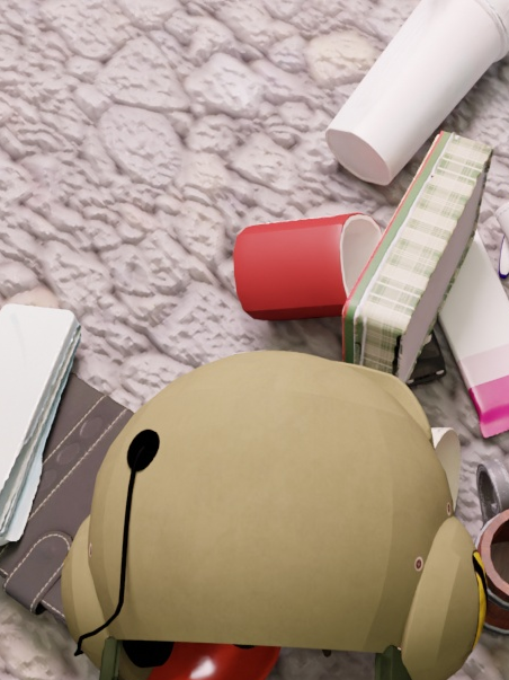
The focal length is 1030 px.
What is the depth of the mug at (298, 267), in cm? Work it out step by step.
Opposite edges: (232, 250), (374, 250)
True size: about 11.6 cm
Apparent size = 374 - 232 = 142 px
Depth = focal length * true size / apparent size = 1030 * 11.6 / 142 = 84.1 cm
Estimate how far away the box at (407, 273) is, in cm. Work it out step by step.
Opposite edges: (464, 136), (364, 367)
True size: about 19.4 cm
Apparent size = sqrt((464 - 364)^2 + (367 - 136)^2) = 252 px
Depth = focal length * true size / apparent size = 1030 * 19.4 / 252 = 79.3 cm
